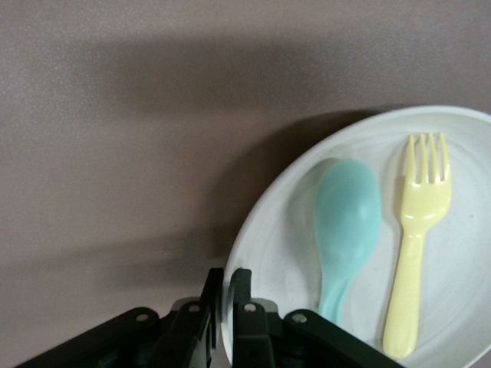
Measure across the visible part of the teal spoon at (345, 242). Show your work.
True size ≈ 2.9 cm
Opposite edges: (317, 242), (375, 242)
Size in the image = 375 - 317 = 58 px
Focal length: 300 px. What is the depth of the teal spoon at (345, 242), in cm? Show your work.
Distance = focal length × true size / size in the image = 300 × 2.9 / 58 = 15.0 cm
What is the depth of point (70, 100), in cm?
12.6
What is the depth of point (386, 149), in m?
0.16
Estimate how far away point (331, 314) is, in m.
0.18
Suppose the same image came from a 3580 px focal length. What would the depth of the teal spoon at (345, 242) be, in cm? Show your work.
Distance = focal length × true size / size in the image = 3580 × 2.9 / 58 = 179.0 cm
